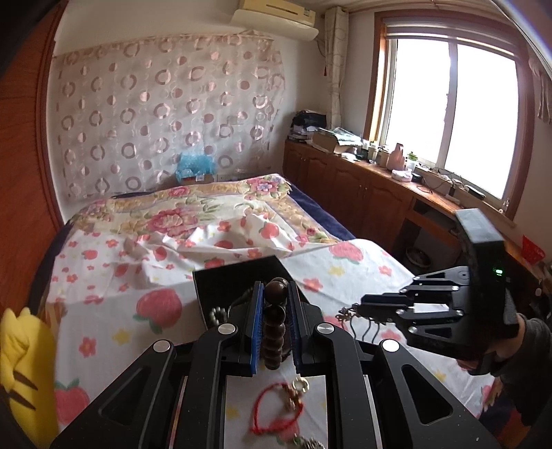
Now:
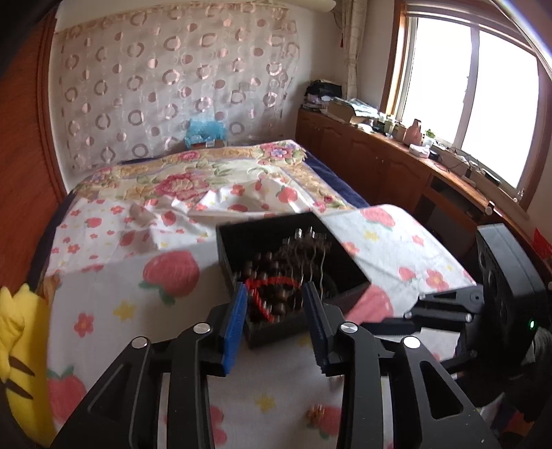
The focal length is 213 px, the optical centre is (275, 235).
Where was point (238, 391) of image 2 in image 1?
hidden
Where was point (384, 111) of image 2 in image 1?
[367, 138]
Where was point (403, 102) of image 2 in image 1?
[385, 126]
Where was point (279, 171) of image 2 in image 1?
[265, 205]
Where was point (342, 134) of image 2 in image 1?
[326, 164]
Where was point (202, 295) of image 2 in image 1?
[184, 326]
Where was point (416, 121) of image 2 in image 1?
[398, 145]
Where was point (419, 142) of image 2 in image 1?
[402, 166]
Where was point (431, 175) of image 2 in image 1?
[413, 198]
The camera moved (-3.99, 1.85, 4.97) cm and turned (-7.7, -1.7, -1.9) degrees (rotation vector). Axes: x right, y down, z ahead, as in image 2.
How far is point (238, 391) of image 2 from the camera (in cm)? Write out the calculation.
In image 1: hidden, so can't triangulate
Depth by eye ≈ 15.1 cm
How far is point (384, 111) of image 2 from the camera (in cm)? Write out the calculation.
In image 1: (367, 138)
Lens distortion: too large to triangulate
Depth by eye ≈ 150.5 cm
